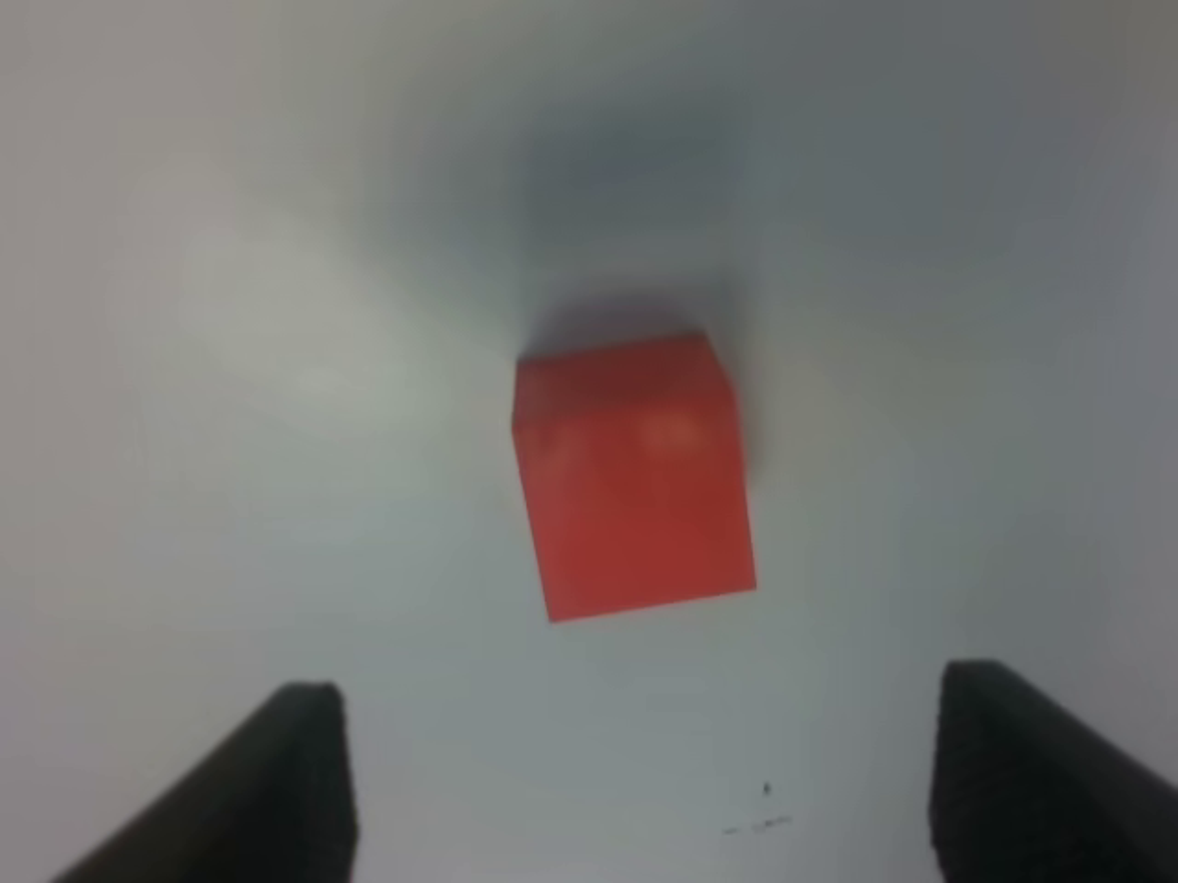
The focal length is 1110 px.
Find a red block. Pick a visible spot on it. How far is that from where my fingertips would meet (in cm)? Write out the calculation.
Where the fingertips would meet: pixel (628, 732), depth ≈ 12.0 cm
Red block: pixel (628, 431), depth ≈ 19.2 cm
Ahead = object depth - fingertip depth = 19.2 - 12.0 = 7.2 cm
Right of the fingertips ≈ 0.3 cm
Down from the fingertips ≈ -3.4 cm
Distance = sqrt(ahead^2 + right^2 + down^2) = sqrt(7.2^2 + 0.3^2 + (-3.4)^2) = 8.0 cm
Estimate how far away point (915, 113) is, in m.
0.216
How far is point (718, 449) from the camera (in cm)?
19.4
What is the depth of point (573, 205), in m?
0.218
